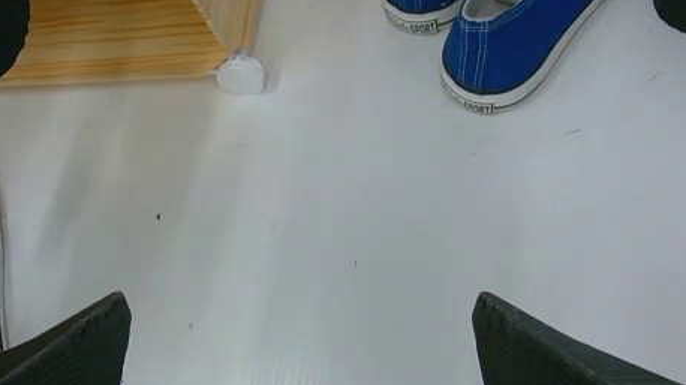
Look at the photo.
Swiping the white round corner connector away from the gripper: right or left, from the camera's view?
[A] right
[B] left
Answer:
B
Would tapping the white round corner connector from the right move it closer to the middle of the image?
[A] no
[B] yes
Answer:
A
